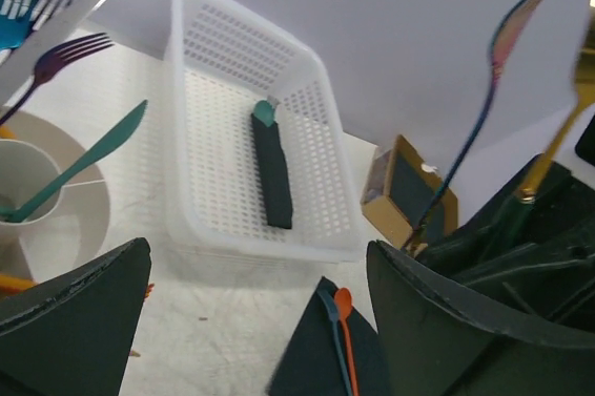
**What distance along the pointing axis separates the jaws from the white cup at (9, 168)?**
about 12cm

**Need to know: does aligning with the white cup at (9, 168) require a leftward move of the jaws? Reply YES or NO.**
YES

